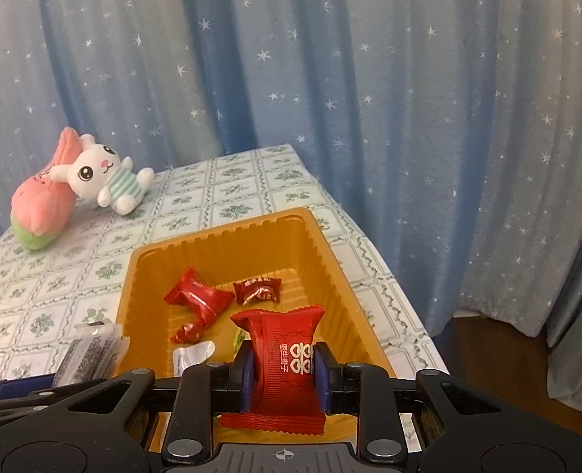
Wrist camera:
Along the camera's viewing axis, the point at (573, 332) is 0.813 m out.
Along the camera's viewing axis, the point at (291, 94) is 0.748 m out.
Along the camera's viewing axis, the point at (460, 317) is 1.201 m out.
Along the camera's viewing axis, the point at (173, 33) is 0.603 m out.
